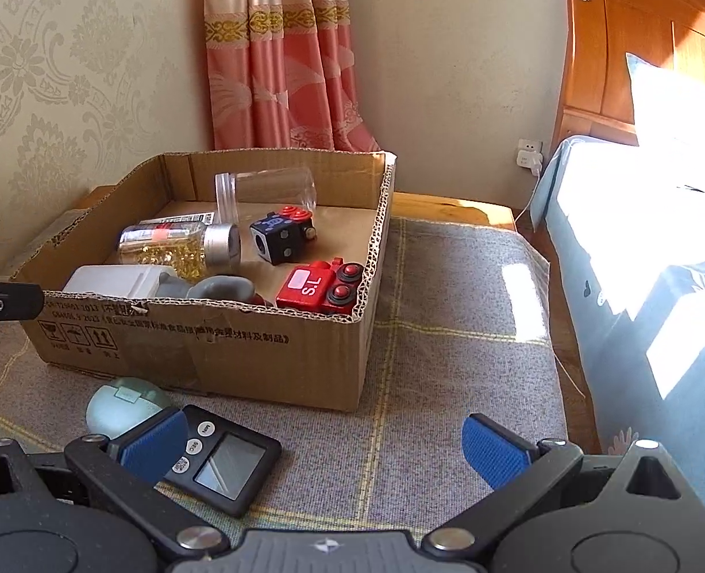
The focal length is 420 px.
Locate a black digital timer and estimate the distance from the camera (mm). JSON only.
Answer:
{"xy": [220, 464], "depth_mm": 213}

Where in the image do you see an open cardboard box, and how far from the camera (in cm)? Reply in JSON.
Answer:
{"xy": [203, 346], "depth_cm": 22.7}

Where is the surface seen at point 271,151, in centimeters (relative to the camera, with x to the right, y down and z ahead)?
(-7.9, -13.5, 40.7)

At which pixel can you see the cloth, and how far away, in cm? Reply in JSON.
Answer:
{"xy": [455, 334], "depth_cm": 30.9}

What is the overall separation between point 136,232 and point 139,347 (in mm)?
112

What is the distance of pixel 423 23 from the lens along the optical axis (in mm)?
1160

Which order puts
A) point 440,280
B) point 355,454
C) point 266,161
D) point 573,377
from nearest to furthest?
point 355,454 < point 440,280 < point 266,161 < point 573,377

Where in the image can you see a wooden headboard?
(685, 64)

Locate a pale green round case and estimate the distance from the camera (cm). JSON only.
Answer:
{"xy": [125, 403], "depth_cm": 22.5}

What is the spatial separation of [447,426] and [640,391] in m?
0.552

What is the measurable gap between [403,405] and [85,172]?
0.553 meters

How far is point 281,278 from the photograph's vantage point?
0.324 meters

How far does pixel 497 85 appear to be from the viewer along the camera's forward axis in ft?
4.096

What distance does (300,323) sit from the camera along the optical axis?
0.675 feet

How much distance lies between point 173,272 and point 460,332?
0.211m

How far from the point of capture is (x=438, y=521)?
7.78 inches

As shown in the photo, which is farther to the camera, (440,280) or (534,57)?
(534,57)

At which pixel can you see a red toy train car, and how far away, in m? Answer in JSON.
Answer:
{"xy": [320, 285], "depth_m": 0.275}

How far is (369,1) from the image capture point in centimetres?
113.1

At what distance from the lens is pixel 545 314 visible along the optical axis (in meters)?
0.333

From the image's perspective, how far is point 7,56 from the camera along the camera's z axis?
0.321 m

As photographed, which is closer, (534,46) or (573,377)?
(573,377)

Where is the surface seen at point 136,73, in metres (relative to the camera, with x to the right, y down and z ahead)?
(-0.357, -0.369, 0.594)
